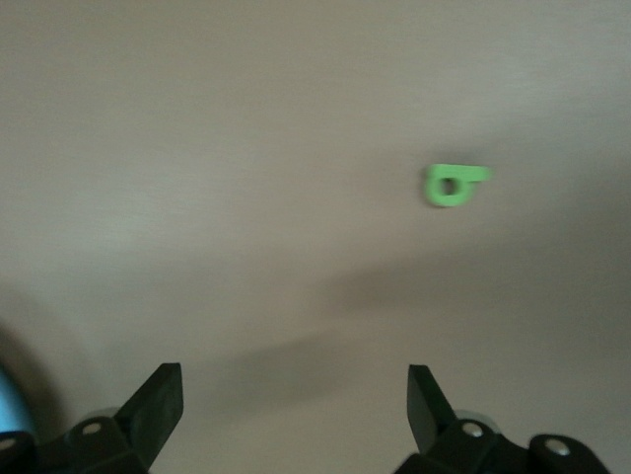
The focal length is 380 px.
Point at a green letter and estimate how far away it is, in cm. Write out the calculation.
Pixel: (454, 184)
Endpoints: (456, 164), (456, 205)
Size in the image = 205 - 164 = 41 px
Real size ≈ 2.4 cm
Distance = focal length · real size / size in the image = 380 · 2.4 / 41 = 22.2 cm
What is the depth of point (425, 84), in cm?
21.9
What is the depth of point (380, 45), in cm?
21.7
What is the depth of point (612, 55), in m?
0.211
